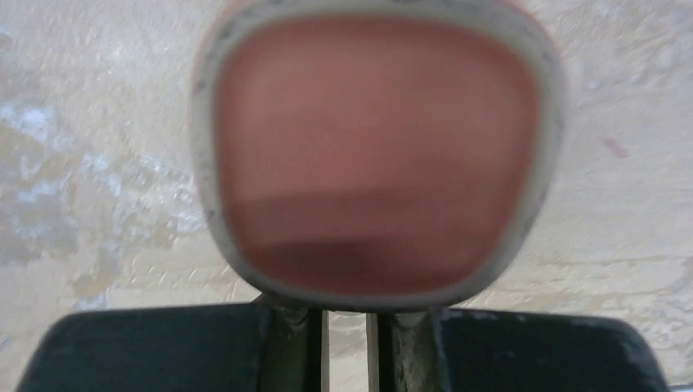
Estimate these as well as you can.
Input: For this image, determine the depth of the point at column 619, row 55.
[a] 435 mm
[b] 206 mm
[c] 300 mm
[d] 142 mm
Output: d
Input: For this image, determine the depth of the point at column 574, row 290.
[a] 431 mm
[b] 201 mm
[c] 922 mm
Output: b
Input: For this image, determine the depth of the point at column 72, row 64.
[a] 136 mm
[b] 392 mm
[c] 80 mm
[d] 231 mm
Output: a
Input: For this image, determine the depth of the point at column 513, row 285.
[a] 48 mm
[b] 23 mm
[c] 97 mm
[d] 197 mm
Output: d
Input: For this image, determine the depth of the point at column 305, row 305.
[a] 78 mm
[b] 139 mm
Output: a
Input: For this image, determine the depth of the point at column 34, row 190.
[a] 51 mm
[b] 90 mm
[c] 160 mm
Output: c
